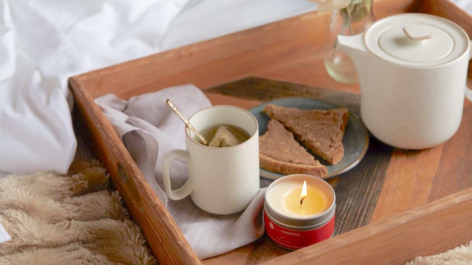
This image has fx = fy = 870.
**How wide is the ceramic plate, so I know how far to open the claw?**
roughly 149mm

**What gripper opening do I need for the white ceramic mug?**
roughly 105mm

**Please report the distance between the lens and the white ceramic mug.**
roughly 920mm

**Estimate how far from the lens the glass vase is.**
roughly 1142mm

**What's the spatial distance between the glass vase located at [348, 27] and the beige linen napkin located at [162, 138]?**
roughly 293mm

